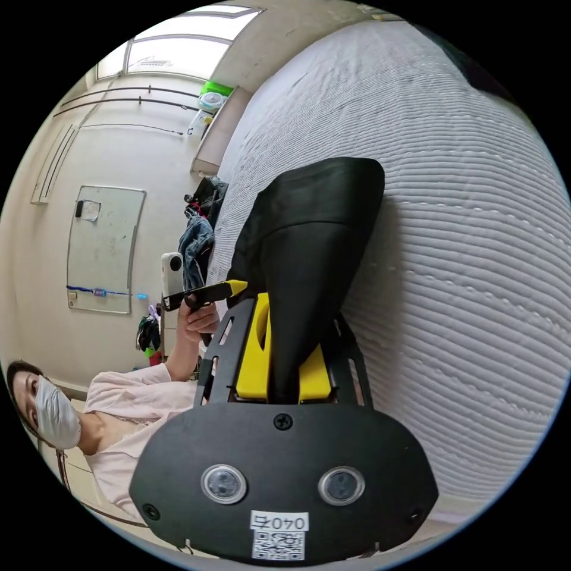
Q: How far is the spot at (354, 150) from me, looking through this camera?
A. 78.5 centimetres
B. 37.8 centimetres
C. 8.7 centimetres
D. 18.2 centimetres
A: D. 18.2 centimetres
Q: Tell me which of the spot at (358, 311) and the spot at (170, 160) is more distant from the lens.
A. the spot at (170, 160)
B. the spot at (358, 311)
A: A. the spot at (170, 160)
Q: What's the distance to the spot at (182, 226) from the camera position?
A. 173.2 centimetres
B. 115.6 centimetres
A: A. 173.2 centimetres
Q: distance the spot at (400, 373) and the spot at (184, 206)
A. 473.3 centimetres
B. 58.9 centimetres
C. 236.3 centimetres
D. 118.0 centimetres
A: C. 236.3 centimetres
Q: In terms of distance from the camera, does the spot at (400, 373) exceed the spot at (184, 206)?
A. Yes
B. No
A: B. No
